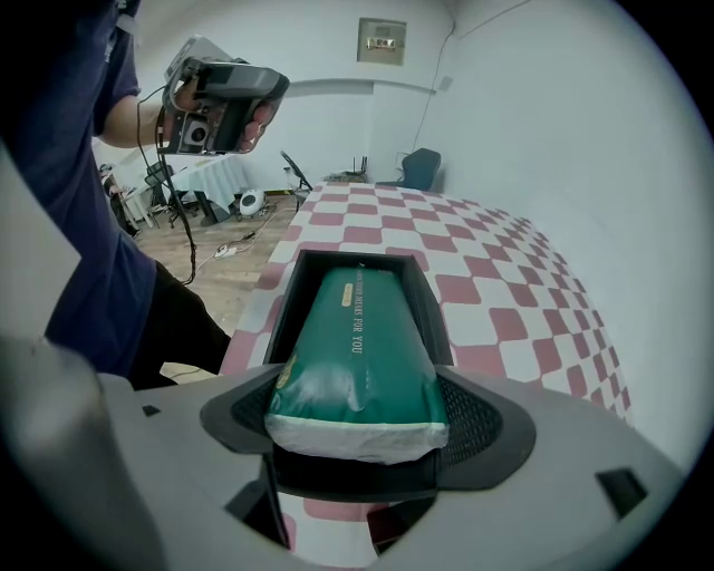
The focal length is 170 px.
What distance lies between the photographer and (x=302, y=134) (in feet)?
5.444

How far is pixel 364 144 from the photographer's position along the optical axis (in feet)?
5.648

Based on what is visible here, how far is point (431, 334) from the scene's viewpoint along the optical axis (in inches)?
5.15

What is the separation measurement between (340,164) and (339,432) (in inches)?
98.68

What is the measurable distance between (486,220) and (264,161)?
273.3 centimetres

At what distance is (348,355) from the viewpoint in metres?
0.073

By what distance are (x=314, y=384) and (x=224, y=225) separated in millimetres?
2584

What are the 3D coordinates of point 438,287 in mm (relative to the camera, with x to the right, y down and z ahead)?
(143, 7, 276)

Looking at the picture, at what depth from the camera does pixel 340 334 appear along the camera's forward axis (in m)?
0.085

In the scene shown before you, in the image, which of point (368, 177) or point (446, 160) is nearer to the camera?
point (446, 160)

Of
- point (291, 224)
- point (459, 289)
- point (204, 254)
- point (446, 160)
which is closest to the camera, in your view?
point (459, 289)

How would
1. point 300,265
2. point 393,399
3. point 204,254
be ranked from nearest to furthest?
point 393,399, point 300,265, point 204,254

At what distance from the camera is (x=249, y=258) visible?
4.762 feet

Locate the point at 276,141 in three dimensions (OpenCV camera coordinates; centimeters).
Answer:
(-106.7, -189.0, 170.7)

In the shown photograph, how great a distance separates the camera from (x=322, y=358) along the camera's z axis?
0.233 feet

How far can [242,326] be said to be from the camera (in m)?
0.213

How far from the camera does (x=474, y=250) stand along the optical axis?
356 mm

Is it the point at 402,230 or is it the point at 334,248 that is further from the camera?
the point at 402,230

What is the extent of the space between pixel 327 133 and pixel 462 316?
2421 millimetres

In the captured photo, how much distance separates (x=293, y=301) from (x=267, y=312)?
0.114 meters

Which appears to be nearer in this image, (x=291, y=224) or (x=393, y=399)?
(x=393, y=399)

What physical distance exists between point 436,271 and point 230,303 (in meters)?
1.402

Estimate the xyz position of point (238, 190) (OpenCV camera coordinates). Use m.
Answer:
(-1.647, -1.299, 1.880)
